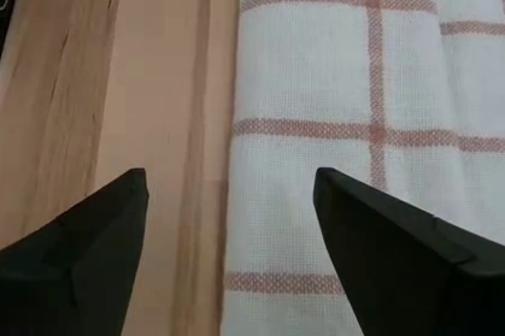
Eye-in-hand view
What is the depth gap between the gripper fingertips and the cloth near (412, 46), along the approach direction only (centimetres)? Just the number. 7.2
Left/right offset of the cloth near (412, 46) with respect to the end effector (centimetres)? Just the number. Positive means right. 8.1
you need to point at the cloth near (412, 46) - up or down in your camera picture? up
